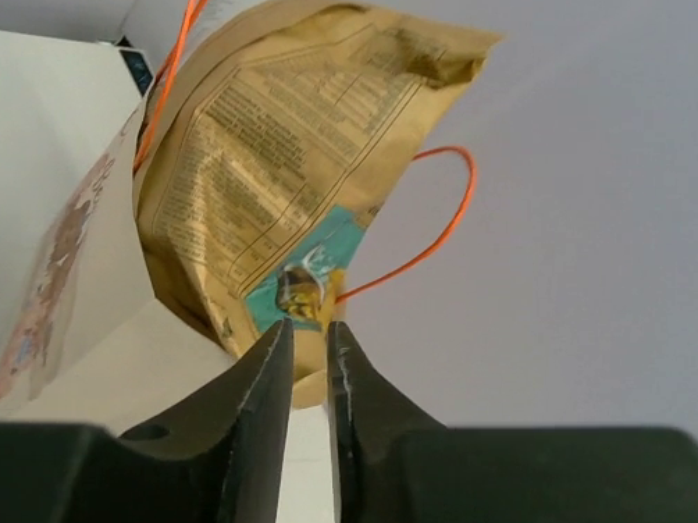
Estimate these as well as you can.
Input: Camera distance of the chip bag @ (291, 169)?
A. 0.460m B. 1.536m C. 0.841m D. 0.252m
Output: D. 0.252m
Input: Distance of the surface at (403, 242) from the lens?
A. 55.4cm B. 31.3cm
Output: A. 55.4cm
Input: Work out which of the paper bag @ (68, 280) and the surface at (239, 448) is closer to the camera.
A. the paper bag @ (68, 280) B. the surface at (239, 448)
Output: B. the surface at (239, 448)
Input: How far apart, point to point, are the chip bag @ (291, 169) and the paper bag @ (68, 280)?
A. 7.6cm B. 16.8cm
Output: B. 16.8cm
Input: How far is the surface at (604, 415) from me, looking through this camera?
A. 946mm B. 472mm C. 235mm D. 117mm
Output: B. 472mm
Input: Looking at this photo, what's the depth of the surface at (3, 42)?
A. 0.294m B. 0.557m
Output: B. 0.557m
